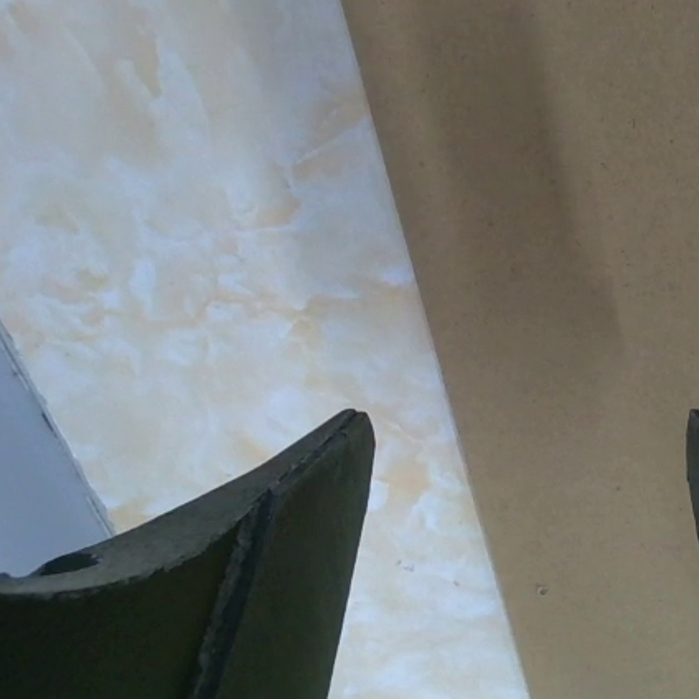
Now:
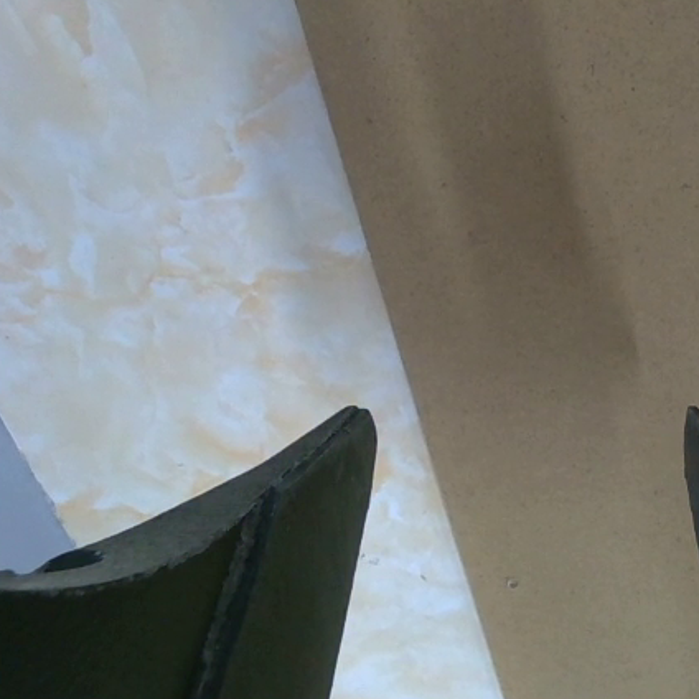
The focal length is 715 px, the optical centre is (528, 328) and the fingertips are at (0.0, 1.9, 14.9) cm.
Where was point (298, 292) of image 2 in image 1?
[347, 318]
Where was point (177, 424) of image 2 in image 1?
[226, 437]
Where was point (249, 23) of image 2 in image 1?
[311, 71]
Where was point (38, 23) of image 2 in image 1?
[111, 67]
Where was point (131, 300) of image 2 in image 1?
[187, 322]
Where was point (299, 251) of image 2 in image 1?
[349, 280]
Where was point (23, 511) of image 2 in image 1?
[70, 516]
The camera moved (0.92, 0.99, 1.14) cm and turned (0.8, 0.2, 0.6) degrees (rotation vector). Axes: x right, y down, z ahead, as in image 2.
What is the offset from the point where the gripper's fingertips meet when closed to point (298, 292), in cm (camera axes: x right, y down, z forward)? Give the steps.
In image 1: (347, 318)
Lens distortion: small
Without the rotation = (347, 318) rotated by (-0.8, -0.2, -0.6) degrees = (344, 330)
Parallax in x = 344 - 298 = 46 px
Pixels from centre = 344 - 528 = -184 px
Depth = (focal length × move right - pixels from centre × move ahead) / parallax = (715 × 0.92 - (-184) × 1.14) / 46 = (657.8 - (-209.76)) / 46 = 867.56 / 46 = 18.9 cm
Right of the camera = (x - centre x) × depth / focal length = (298 - 528) × 18.9 / 715 = -6.1 cm
Down from the camera = (y - centre y) × depth / focal length = (292 - 328) × 18.9 / 715 = -1.0 cm
From the fingertips = (right, down, depth) - fingertips = (-6.1, -1.0, 18.9) - (0.0, 1.9, 14.9) = (-6.1, -2.9, 4.0) cm
Would the fingertips close on that exact spot? no
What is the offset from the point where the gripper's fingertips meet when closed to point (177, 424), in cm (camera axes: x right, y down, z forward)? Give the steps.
In image 1: (226, 437)
Lens distortion: small
Without the rotation = (226, 437) rotated by (-0.8, -0.2, -0.6) degrees = (224, 451)
Parallax in x = 224 - 177 = 47 px
Pixels from centre = 224 - 528 = -304 px
Depth = (focal length × move right - pixels from centre × move ahead) / parallax = (715 × 0.92 - (-304) × 1.14) / 47 = (657.8 - (-346.56)) / 47 = 1004.36 / 47 = 21.4 cm
Right of the camera = (x - centre x) × depth / focal length = (177 - 528) × 21.4 / 715 = -10.5 cm
Down from the camera = (y - centre y) × depth / focal length = (424 - 328) × 21.4 / 715 = 2.9 cm
From the fingertips = (right, down, depth) - fingertips = (-10.5, 2.9, 21.4) - (0.0, 1.9, 14.9) = (-10.5, 1.0, 6.5) cm
Would the fingertips close on that exact spot? no
